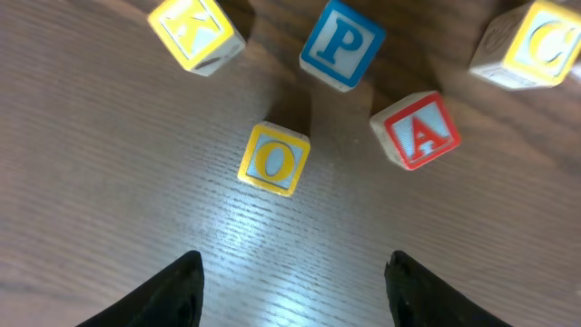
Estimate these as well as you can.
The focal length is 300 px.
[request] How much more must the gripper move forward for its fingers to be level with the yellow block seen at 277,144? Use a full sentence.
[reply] Counting only the direction the gripper points, the yellow block seen at 277,144 is ahead of the jaw tips by 0.06 meters.
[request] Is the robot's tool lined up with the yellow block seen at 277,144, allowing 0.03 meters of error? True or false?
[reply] True.
